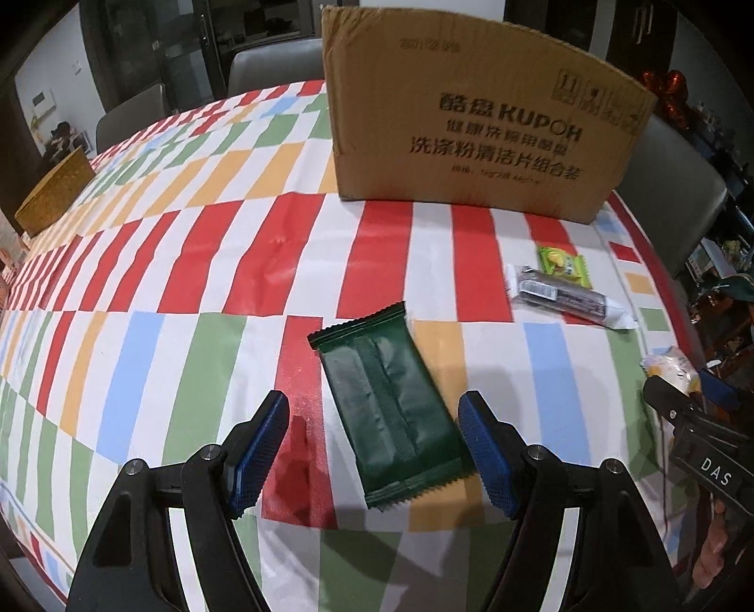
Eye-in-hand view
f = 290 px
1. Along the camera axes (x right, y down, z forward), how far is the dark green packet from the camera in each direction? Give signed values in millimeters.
(14, 54, 118)
